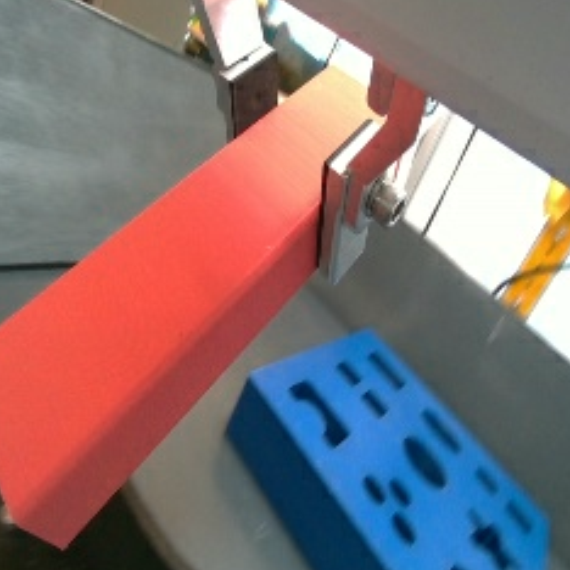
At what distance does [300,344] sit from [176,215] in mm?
374

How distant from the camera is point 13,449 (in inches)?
3.25

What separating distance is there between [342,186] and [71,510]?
0.093 metres

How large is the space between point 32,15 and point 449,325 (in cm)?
53.6

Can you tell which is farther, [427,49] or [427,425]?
[427,425]

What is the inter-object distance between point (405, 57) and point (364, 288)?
19.86 inches

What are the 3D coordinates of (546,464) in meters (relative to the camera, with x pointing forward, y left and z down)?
(0.449, -0.307, 0.158)

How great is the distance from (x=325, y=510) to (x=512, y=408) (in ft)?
1.074

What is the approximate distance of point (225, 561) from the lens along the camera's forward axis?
0.794 feet

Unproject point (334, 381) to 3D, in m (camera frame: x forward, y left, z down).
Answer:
(0.353, -0.046, 0.067)

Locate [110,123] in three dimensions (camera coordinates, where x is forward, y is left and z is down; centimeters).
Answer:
(40.1, 18.7, -13.1)

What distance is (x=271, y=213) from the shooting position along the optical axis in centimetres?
11.4

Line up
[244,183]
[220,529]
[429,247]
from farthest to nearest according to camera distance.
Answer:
[429,247] → [220,529] → [244,183]

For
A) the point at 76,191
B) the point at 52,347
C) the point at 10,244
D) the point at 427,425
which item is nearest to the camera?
the point at 52,347

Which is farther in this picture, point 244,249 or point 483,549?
point 483,549

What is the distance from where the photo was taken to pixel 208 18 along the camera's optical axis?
4.79 inches

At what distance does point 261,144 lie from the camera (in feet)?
0.420

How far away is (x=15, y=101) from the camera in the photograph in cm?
32.6

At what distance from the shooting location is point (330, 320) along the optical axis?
0.564 metres

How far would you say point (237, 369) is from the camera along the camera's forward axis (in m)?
0.380

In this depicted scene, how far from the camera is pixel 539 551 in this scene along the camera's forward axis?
33.3 cm

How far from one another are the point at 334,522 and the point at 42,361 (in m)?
0.217

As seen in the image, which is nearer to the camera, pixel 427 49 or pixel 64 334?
pixel 427 49
